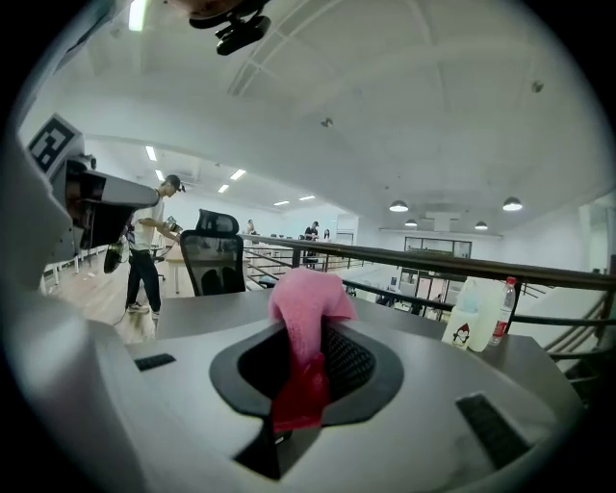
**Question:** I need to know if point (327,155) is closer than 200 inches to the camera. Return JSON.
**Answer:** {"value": true}

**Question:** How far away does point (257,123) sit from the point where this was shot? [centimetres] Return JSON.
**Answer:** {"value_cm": 211.4}

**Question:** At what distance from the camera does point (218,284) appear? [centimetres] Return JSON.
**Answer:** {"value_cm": 87.8}

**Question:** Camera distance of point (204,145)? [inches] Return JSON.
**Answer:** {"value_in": 67.0}

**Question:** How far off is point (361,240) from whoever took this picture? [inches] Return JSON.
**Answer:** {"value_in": 238.2}

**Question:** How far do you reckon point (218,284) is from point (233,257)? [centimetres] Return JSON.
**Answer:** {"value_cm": 23.3}

